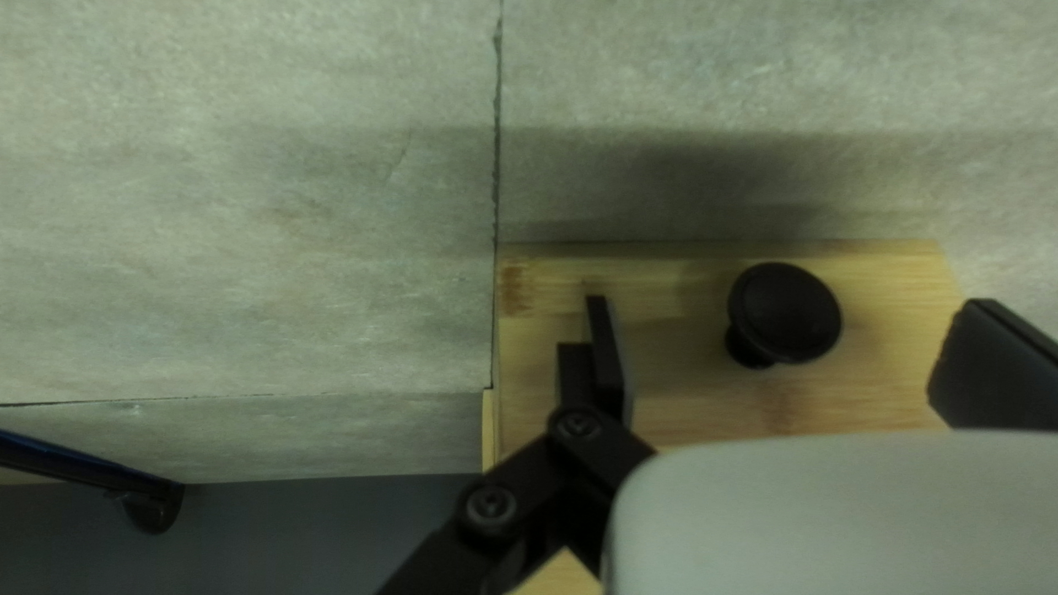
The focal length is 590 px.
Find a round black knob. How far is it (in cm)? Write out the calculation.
Location: (786, 314)
Endpoints: (728, 315), (841, 315)
Size in the image = 841 - 728 = 113 px
Actual size: about 3.1 cm
Depth = focal length * actual size / size in the image = 590 * 3.1 / 113 = 16.2 cm
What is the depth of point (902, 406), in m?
0.174
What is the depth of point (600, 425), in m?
0.105
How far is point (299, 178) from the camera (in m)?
0.157
